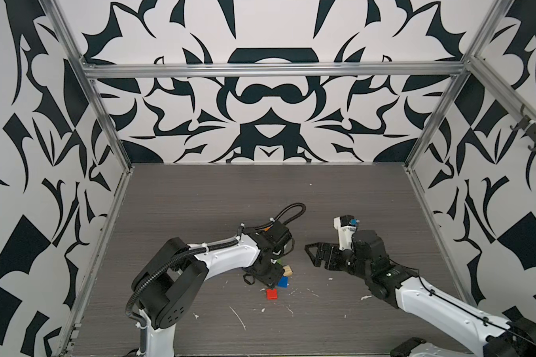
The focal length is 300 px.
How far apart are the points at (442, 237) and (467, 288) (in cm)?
19.0
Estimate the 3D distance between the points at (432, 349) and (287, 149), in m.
0.825
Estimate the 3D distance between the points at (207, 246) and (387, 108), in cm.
87.5
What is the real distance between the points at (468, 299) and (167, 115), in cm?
117.9
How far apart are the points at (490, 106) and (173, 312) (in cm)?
99.6
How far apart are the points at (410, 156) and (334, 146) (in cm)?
32.5
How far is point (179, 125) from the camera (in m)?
1.147
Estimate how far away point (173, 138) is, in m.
1.188
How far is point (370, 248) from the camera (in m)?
0.652
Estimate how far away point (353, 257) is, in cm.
73.3
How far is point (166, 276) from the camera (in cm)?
52.0
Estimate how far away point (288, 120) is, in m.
1.128
